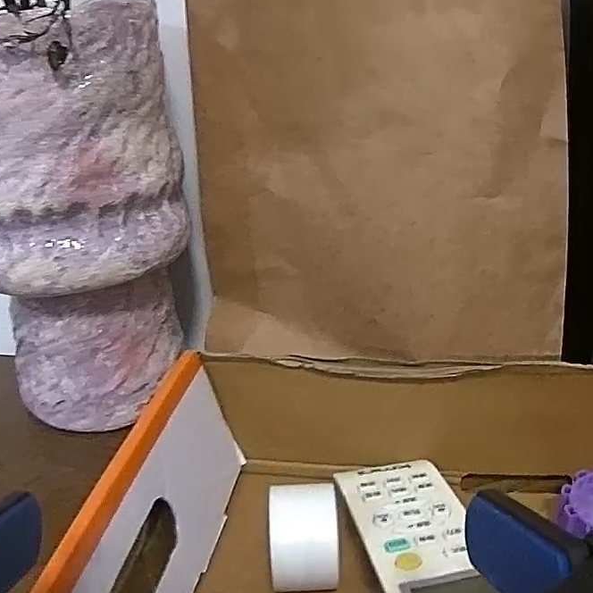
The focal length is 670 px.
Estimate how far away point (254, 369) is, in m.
0.319
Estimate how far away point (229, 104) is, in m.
0.357
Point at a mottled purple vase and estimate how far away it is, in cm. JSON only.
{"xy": [67, 236], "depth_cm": 32.5}
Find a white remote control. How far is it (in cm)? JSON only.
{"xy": [415, 553], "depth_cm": 24.3}
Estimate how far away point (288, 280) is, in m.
0.374
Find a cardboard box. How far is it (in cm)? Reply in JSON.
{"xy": [509, 419], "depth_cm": 30.4}
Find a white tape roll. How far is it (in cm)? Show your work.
Location: (304, 538)
Endpoints: (268, 538), (338, 535)
Size in pixels = √((338 − 268)² + (538 − 535)²) = 70 px
Physical size ≈ 2.7 cm
Distance = focal length × physical size ÷ size in pixels = 670 × 2.7 ÷ 70 = 25.8 cm
